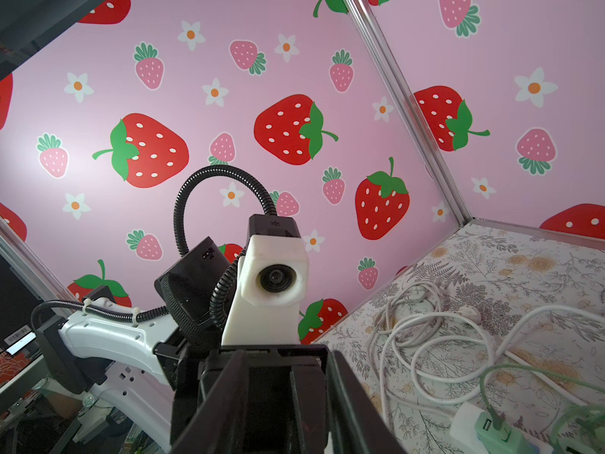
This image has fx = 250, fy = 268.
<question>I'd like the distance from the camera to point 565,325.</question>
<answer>0.41 metres</answer>
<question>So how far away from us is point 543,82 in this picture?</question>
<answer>0.44 metres</answer>
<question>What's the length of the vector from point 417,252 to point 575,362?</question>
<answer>0.44 metres</answer>
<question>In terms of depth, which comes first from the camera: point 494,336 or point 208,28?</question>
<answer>Point 494,336</answer>
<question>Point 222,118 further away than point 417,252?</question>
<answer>No</answer>
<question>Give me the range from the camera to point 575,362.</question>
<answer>0.37 metres</answer>
